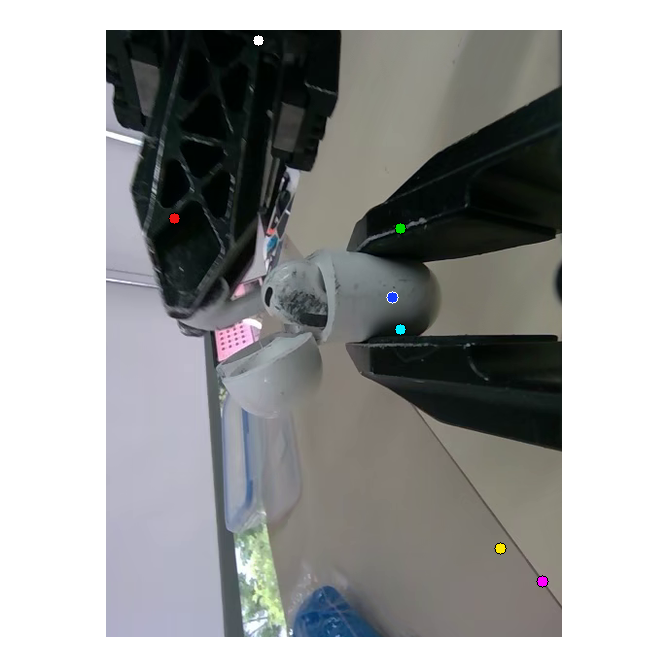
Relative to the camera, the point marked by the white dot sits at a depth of 83mm.
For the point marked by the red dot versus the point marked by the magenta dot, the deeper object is the point marked by the magenta dot.
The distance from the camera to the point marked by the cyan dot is 82mm.
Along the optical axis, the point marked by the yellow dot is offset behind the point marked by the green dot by 139mm.
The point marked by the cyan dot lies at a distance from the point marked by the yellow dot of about 191mm.
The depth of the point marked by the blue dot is 78mm.
